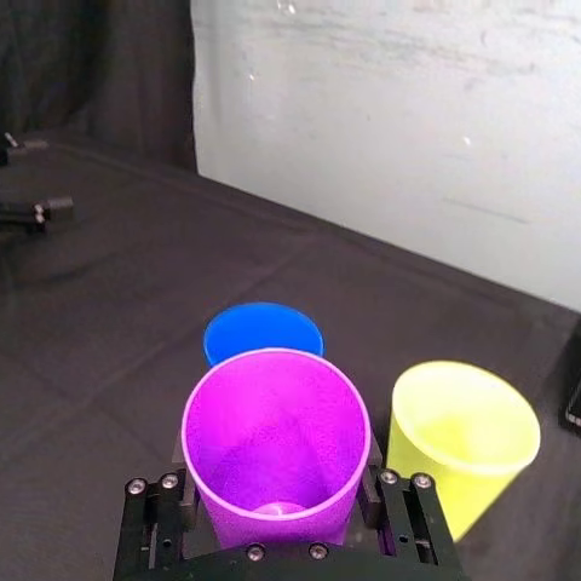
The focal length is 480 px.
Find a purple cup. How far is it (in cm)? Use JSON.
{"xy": [276, 436], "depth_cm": 18.6}
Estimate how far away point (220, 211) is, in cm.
56.9
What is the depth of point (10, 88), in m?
0.752
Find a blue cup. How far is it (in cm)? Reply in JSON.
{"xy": [254, 326], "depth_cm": 28.2}
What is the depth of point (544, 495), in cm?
27.3
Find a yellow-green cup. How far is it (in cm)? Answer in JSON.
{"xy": [464, 429], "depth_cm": 25.1}
